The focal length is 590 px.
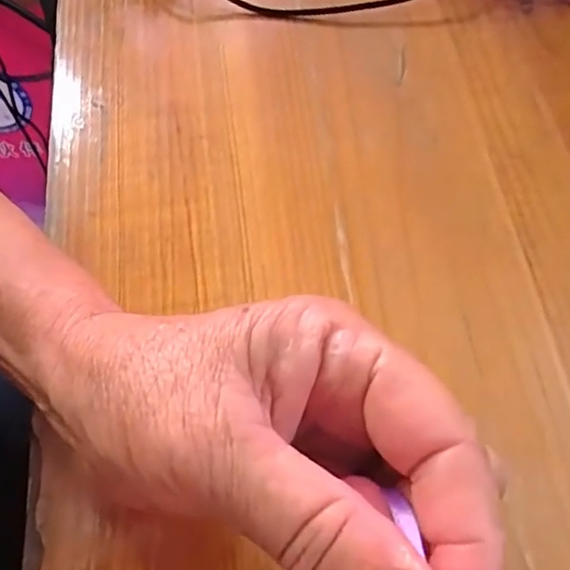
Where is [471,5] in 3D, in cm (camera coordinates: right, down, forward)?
(10.8, -16.3, 36.1)

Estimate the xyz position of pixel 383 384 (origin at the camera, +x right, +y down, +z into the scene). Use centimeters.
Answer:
(2.2, 2.3, 13.5)

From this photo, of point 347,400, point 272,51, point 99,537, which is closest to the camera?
point 347,400

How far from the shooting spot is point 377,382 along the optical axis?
13.5 cm

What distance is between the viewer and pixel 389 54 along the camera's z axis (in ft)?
1.132

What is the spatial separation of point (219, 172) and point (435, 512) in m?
0.211

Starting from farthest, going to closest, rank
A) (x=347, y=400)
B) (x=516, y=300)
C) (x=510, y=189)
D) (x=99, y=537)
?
(x=510, y=189) > (x=516, y=300) > (x=99, y=537) > (x=347, y=400)

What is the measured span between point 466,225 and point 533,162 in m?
0.056

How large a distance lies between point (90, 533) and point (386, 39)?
0.305 metres

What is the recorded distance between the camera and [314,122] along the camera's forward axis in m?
0.315

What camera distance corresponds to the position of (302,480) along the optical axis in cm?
12.4

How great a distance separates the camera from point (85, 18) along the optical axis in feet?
1.132

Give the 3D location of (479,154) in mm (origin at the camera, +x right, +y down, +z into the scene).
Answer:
(96, -65, 305)

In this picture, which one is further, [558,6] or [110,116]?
[558,6]

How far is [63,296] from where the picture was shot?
17.9cm

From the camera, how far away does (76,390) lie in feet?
0.492

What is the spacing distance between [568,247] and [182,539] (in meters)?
0.218

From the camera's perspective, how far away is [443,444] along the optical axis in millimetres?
129

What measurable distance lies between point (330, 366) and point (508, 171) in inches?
8.23

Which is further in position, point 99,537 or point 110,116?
point 110,116

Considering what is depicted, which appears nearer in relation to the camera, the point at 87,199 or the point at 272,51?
the point at 87,199

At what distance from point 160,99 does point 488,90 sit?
17.5 centimetres

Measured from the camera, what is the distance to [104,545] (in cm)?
21.5
